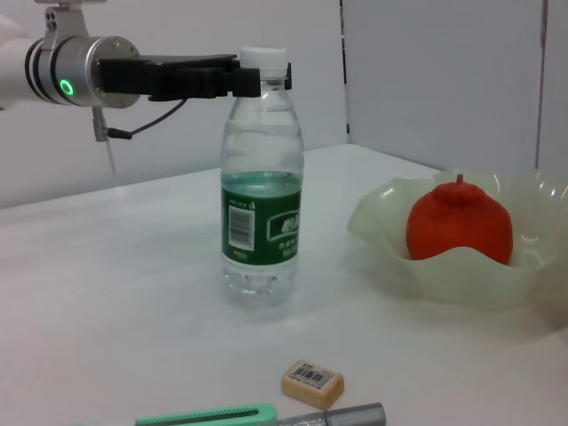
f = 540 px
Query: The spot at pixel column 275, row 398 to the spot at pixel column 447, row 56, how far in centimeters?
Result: ~52.3 cm
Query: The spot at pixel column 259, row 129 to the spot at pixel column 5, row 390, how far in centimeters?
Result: ~24.5 cm
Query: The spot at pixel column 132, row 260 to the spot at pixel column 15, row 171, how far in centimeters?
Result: ~33.9 cm
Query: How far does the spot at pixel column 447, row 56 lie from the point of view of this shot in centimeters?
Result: ~69.1 cm
